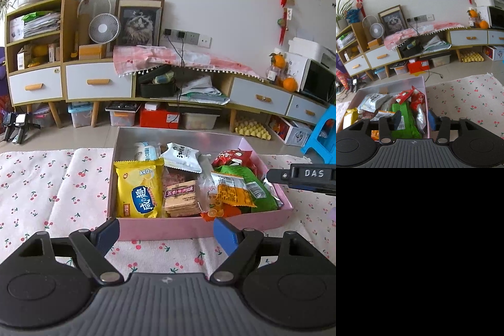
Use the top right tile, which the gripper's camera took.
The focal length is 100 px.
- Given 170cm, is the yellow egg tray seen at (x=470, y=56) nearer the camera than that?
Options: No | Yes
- Yes
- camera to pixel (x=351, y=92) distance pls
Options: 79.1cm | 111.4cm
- 111.4cm
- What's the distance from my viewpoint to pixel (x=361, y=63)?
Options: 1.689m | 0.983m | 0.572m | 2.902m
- 0.983m
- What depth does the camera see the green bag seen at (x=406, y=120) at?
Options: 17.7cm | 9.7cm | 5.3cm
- 17.7cm
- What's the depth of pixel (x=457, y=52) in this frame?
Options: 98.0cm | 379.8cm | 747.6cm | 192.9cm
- 98.0cm
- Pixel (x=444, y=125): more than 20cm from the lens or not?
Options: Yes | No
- No
